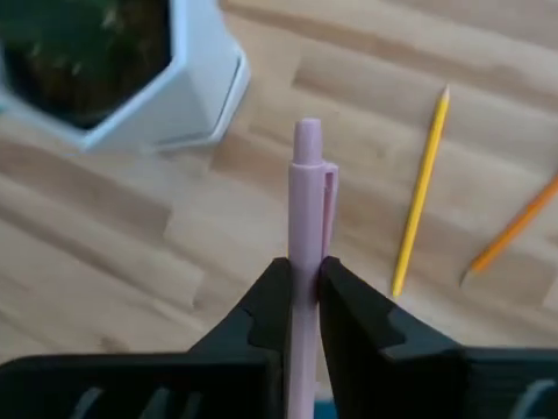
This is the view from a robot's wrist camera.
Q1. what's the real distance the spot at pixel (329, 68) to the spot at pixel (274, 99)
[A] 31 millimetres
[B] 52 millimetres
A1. [B]

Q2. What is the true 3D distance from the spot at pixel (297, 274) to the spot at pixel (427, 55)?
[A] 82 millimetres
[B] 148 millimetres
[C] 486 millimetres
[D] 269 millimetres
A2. [D]

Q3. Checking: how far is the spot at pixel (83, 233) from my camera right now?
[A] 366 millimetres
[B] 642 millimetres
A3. [A]

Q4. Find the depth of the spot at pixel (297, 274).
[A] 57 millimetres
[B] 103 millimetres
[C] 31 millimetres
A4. [B]

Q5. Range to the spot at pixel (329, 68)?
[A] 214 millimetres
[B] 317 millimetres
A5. [B]

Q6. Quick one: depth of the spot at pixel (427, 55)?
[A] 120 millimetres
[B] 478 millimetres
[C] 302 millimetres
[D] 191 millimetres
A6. [C]

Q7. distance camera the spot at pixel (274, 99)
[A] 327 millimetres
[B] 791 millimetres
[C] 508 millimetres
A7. [A]

